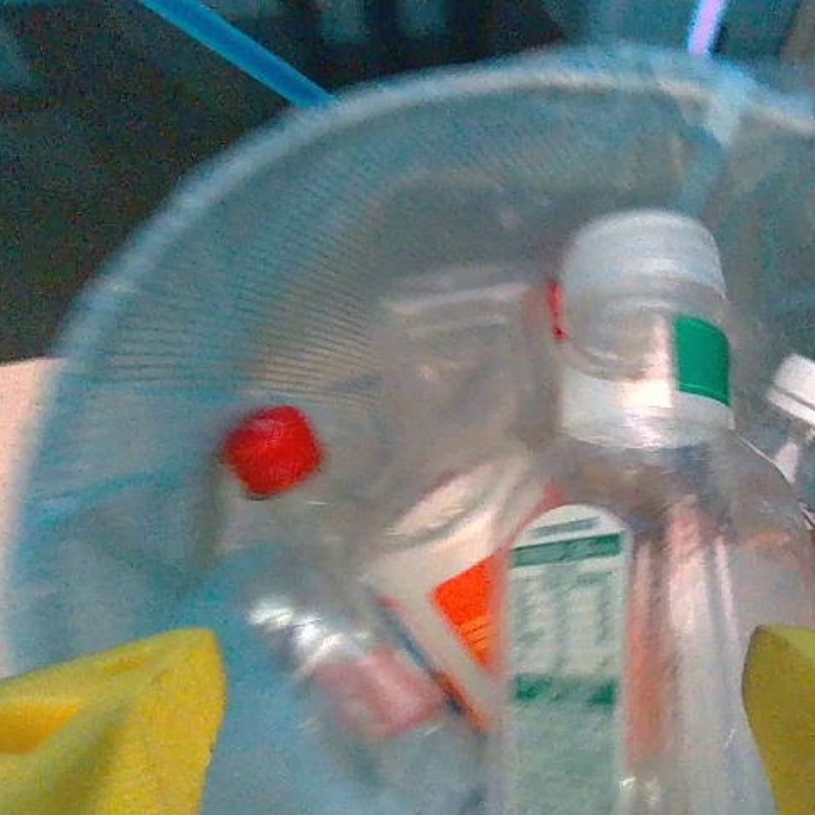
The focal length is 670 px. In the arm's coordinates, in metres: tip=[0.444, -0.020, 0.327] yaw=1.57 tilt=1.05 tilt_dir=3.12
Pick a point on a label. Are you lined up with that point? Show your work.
Label: pixel (569, 559)
Spot straight below the gripper: (476, 717)
Offset right in the image ≈ 0.018 m
Offset up in the image ≈ 0.026 m
Image right, in the arm's axes = (cos(yaw), sin(yaw)) = (cos(1.57), sin(1.57)) = (0.001, 1.000)
Image up, in the arm's axes = (-sin(yaw), cos(yaw)) = (-1.000, 0.001)
Move = offset right * image right + offset up * image up = 0.018 * (0.001, 1.000) + 0.026 * (-1.000, 0.001) = (-0.026, 0.018) m
New position = tip + move = (0.444, -0.020) + (-0.026, 0.018) = (0.418, -0.002) m
Length of the move = sqrt((-0.026)^2 + 0.018^2) = 0.032 m
Lined up (within 0.02 m)? 0.032 >= 0.02, so no
